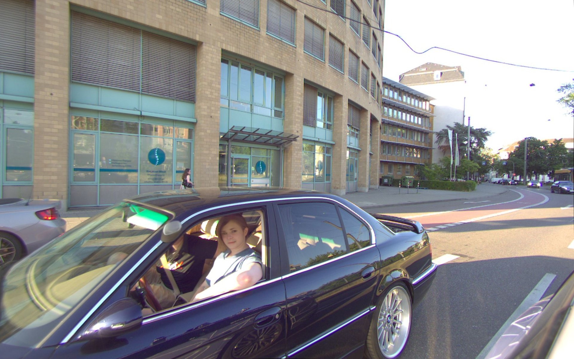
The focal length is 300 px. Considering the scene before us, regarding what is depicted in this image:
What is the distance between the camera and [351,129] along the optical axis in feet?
77.4

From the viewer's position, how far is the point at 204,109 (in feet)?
42.3

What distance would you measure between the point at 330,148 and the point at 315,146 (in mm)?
2333

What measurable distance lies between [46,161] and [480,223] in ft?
48.2

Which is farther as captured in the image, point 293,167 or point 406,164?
point 406,164

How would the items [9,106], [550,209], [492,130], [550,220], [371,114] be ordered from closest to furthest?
[9,106] < [550,220] < [550,209] < [371,114] < [492,130]

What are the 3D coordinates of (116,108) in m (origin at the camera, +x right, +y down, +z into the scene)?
(-6.31, -2.45, 11.21)

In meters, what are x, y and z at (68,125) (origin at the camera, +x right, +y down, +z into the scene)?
(-7.59, -1.73, 10.50)

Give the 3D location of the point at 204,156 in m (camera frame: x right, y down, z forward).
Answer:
(-3.43, -0.85, 12.92)

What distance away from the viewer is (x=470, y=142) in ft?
163

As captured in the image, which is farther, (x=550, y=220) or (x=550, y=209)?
(x=550, y=209)

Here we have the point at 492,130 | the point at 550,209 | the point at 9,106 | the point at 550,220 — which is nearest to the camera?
the point at 9,106

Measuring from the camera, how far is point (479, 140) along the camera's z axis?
51649 mm

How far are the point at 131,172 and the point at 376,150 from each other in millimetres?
24311

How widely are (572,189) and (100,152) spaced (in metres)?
47.1

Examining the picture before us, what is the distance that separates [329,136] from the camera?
2077 cm

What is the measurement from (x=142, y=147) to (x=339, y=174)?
13.1 metres

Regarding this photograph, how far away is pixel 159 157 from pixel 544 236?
13189 mm

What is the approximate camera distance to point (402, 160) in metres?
51.1

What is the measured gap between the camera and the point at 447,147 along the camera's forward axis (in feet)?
190

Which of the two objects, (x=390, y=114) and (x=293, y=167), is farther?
(x=390, y=114)

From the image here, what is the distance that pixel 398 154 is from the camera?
50952 mm

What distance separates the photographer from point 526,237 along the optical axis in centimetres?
767
